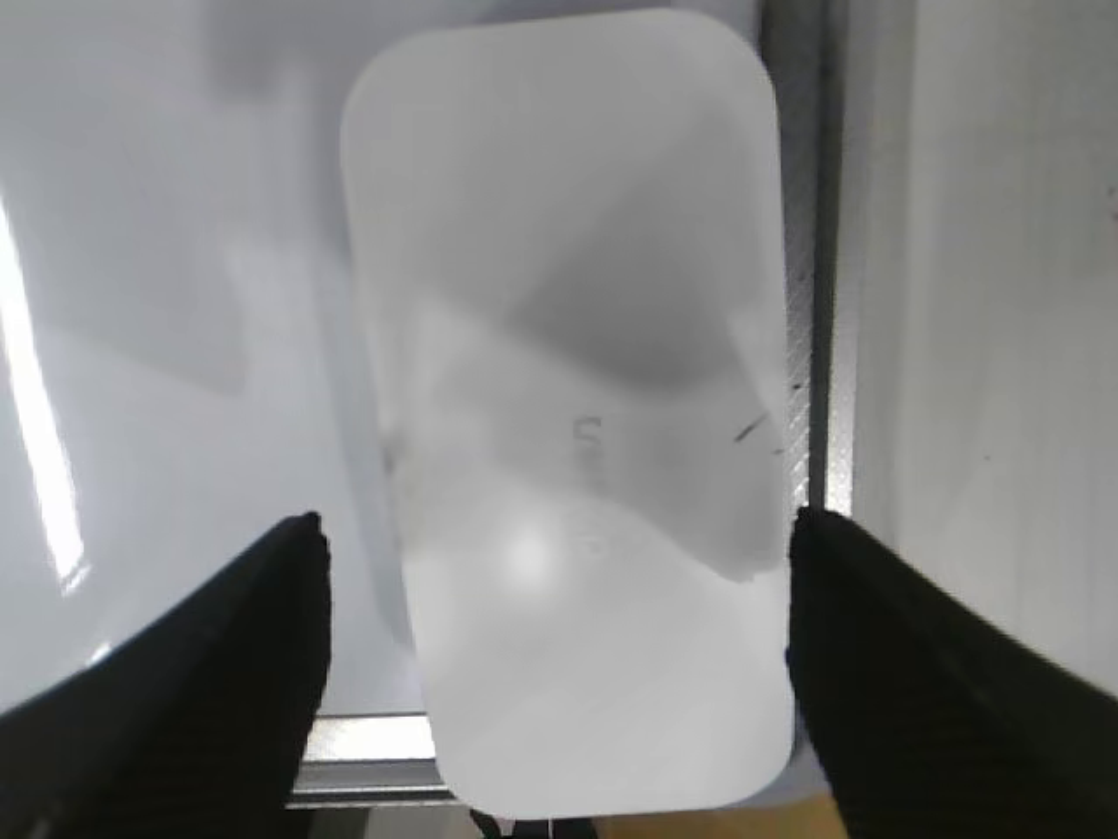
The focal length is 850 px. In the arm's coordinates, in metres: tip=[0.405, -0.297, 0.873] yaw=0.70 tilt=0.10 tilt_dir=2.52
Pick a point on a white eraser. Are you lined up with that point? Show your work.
White eraser: pixel (568, 402)
Going straight down, the gripper lands at: (555, 534)
Offset right in the image ≈ 0.002 m
Offset up in the image ≈ 0.021 m
Image right, in the arm's axes = (cos(yaw), sin(yaw)) = (cos(0.70), sin(0.70)) = (0.765, 0.644)
Image up, in the arm's axes = (-sin(yaw), cos(yaw)) = (-0.644, 0.765)
Move = offset right · image right + offset up · image up = 0.002 · (0.765, 0.644) + 0.021 · (-0.644, 0.765) = (-0.012, 0.017) m
New position = tip + move = (0.405, -0.297) + (-0.012, 0.017) = (0.393, -0.280) m
Distance to move = √((-0.012)² + 0.017²) = 0.021 m
Lined up (within 0.02 m)? 0.021 ≥ 0.02, so no
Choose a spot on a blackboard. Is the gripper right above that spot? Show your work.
Blackboard: pixel (158, 350)
Going straight down, the gripper lands at: (555, 534)
Offset right in the image ≈ -0.073 m
Offset up in the image ≈ 0.019 m
Image right, in the arm's axes = (cos(yaw), sin(yaw)) = (cos(0.70), sin(0.70)) = (0.765, 0.644)
Image up, in the arm's axes = (-sin(yaw), cos(yaw)) = (-0.644, 0.765)
Move = offset right · image right + offset up · image up = -0.073 · (0.765, 0.644) + 0.019 · (-0.644, 0.765) = (-0.068, -0.032) m
New position = tip + move = (0.405, -0.297) + (-0.068, -0.032) = (0.337, -0.329) m
Distance to move = √((-0.068)² + (-0.032)²) = 0.075 m
Lined up (within 0.02 m)? 0.075 ≥ 0.02, so no
